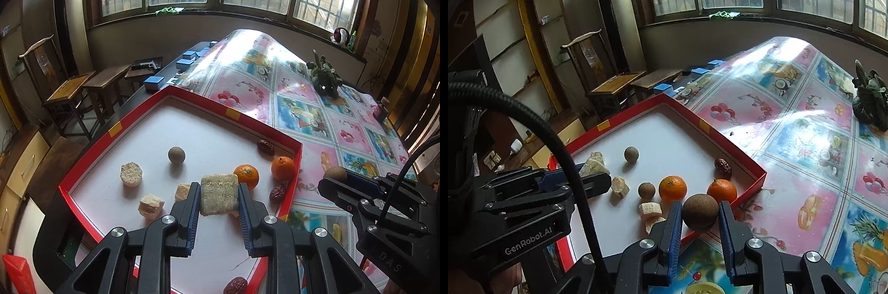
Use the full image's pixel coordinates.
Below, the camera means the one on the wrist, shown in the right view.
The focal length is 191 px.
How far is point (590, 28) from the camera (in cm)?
130.5
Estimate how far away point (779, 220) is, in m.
0.200
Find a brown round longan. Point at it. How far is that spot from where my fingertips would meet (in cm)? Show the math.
Where the fingertips would meet: pixel (698, 211), depth ≈ 12.9 cm
Brown round longan: pixel (700, 211), depth ≈ 11.1 cm
Forward = object depth - fingertip depth = 11.1 - 12.9 = -1.8 cm
Right of the fingertips ≈ 0.1 cm
Down from the fingertips ≈ -0.5 cm
Straight-line distance = √(forward² + right² + down²) = √((-1.8)² + 0.1² + (-0.5)²) = 1.9 cm
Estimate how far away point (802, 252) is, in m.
0.167
